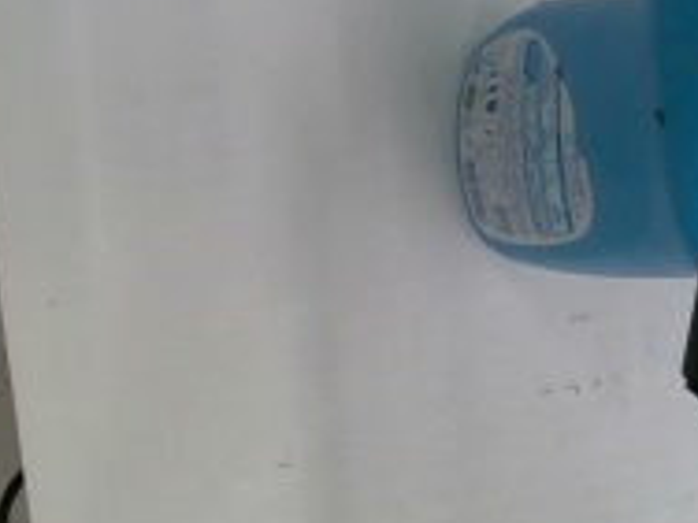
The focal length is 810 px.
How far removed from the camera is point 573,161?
210 millimetres

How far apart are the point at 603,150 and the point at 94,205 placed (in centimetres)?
19.0

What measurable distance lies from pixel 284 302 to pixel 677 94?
7.22 inches

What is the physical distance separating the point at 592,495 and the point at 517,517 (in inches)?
1.21

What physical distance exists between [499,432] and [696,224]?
181 mm

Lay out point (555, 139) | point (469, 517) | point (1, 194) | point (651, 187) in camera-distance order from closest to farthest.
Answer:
point (651, 187)
point (555, 139)
point (1, 194)
point (469, 517)

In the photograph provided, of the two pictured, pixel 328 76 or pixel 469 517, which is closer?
pixel 328 76

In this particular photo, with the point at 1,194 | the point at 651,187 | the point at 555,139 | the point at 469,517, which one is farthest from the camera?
the point at 469,517

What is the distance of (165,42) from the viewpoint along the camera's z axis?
30.0 centimetres

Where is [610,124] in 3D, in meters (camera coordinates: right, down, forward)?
(0.059, -0.032, 0.188)

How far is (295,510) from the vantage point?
0.322 m

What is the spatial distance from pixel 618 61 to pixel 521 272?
152 mm

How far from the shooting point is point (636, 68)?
0.175m

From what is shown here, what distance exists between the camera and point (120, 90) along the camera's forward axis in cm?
30.0

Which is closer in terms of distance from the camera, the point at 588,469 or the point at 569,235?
the point at 569,235

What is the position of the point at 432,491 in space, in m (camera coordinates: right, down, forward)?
(0.031, 0.089, 0.329)

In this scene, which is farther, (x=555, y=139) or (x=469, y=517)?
(x=469, y=517)

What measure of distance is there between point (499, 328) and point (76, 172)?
0.175 meters

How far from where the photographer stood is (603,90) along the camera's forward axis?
0.191m

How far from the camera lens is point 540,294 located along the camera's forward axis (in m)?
0.328

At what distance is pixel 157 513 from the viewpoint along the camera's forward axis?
315 millimetres

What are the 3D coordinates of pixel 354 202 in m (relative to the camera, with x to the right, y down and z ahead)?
(0.001, -0.024, 0.315)

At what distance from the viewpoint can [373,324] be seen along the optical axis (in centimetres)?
32.0
